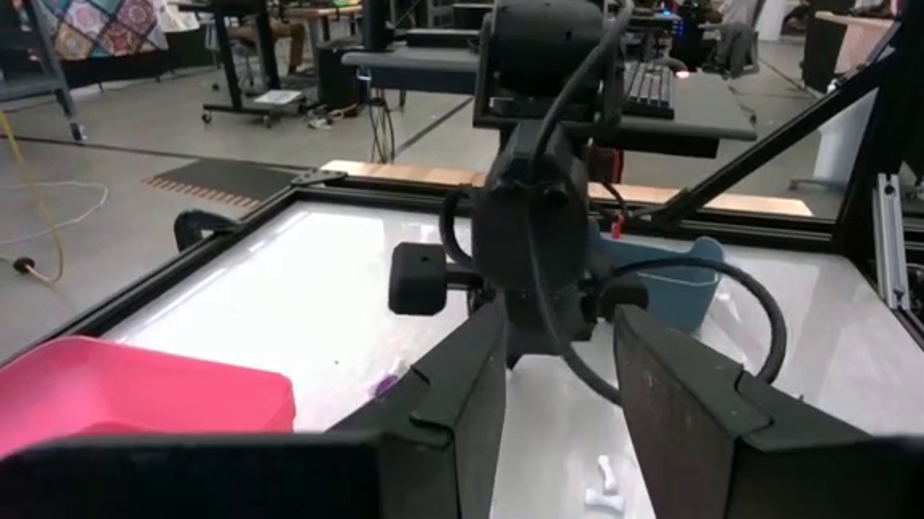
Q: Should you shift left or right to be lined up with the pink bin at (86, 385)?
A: Left.
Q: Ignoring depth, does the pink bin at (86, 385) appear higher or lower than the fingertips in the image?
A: Lower.
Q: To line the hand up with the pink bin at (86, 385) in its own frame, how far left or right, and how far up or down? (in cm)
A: Left by 30.4 centimetres / down by 16.0 centimetres.
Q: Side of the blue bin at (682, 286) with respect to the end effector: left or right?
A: Right.
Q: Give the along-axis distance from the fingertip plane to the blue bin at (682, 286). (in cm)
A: About 30.5 centimetres.
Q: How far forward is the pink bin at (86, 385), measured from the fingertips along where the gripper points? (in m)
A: About 0.196 metres.
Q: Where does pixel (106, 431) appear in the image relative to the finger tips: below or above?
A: Below.
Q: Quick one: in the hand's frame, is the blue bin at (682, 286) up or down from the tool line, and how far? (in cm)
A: Down by 13.6 centimetres.
